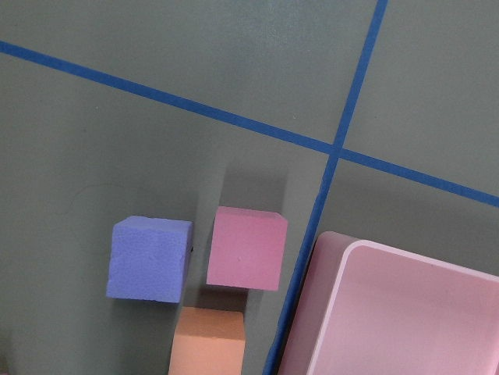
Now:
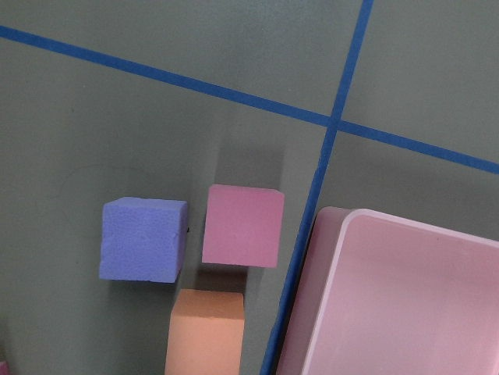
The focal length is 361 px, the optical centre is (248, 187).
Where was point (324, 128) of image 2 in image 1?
[326, 155]
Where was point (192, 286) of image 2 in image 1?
[194, 304]
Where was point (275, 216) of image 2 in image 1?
[278, 241]
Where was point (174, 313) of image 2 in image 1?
[176, 332]
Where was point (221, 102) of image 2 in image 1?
[228, 127]
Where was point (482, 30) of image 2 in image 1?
[478, 67]
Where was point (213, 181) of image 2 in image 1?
[218, 203]
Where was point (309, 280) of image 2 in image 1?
[308, 303]
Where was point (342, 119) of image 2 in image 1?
[344, 147]
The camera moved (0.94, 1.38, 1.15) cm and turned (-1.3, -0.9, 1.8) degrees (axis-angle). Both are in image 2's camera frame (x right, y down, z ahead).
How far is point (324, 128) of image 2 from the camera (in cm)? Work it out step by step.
Match in image 1: (326, 155)
Lens distortion: small
With the camera's turn undone = (326, 155) rotated by (1.3, 0.9, -1.8) degrees = (331, 144)
Disparity in y = 144 - 128 = 16 px
Pixels from centre = 144 - 187 = -43 px
Depth = (focal length * move down - pixels from centre * move ahead) / disparity = (361 * 1.38 - (-43) * 1.15) / 16 = (498.18 - (-49.45)) / 16 = 547.63 / 16 = 34.2 cm
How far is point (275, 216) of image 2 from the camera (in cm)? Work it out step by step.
Match in image 1: (278, 241)
Lens distortion: small
With the camera's turn undone = (278, 241) rotated by (1.3, 0.9, -1.8) degrees = (285, 232)
Disparity in y = 232 - 216 = 16 px
Pixels from centre = 232 - 187 = 45 px
Depth = (focal length * move down - pixels from centre * move ahead) / disparity = (361 * 1.38 - 45 * 1.15) / 16 = (498.18 - 51.75) / 16 = 446.43 / 16 = 27.9 cm
